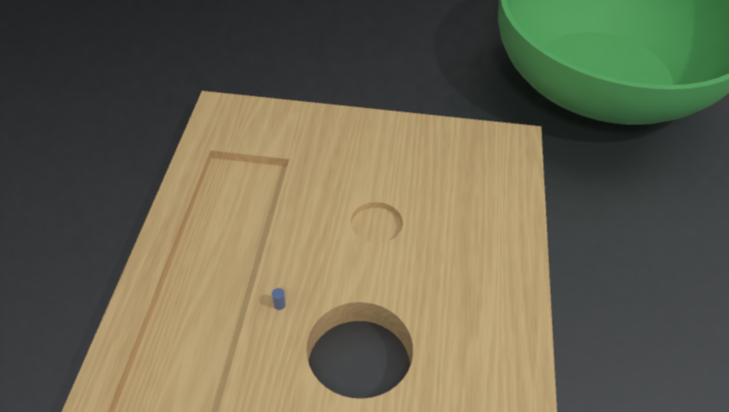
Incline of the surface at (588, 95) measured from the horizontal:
80°
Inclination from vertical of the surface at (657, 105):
8°
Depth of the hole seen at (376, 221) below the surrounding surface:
0.4 cm
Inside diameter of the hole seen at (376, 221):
2.1 cm
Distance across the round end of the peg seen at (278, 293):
0.5 cm
